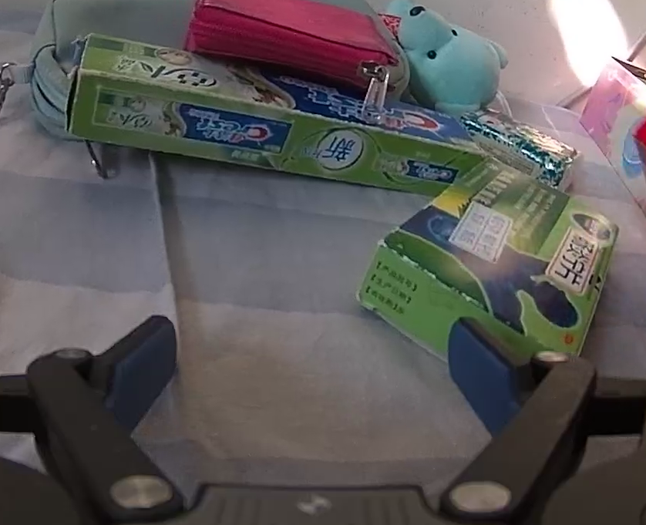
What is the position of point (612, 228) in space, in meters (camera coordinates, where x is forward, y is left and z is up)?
(0.251, -0.138, 0.013)

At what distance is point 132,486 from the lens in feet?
0.212

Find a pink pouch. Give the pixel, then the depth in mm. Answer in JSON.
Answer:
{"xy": [286, 33], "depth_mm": 233}

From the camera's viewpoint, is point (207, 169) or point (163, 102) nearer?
point (163, 102)

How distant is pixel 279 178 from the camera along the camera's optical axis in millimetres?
261

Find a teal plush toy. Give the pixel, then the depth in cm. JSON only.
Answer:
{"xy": [444, 64], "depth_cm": 35.0}

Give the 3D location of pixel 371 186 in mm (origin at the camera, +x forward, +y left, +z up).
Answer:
(276, -24, 37)

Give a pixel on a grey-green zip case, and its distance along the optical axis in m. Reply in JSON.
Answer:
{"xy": [55, 60], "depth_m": 0.235}

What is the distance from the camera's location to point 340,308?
20.5 cm

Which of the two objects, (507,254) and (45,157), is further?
(45,157)

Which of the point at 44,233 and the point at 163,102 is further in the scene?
the point at 163,102

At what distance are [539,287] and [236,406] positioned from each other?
0.365 feet

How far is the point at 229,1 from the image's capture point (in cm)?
23.3

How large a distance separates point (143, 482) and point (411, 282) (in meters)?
0.136

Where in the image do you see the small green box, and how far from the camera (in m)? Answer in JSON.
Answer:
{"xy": [490, 264], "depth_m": 0.199}

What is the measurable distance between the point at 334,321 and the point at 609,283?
152 mm

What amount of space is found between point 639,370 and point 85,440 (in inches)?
8.61

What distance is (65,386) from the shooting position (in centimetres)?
8.6

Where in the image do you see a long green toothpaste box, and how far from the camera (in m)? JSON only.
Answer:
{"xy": [263, 133], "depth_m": 0.237}

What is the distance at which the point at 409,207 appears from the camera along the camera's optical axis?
0.885ft

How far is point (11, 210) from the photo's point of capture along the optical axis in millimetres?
197

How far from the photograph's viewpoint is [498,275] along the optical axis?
0.194 m
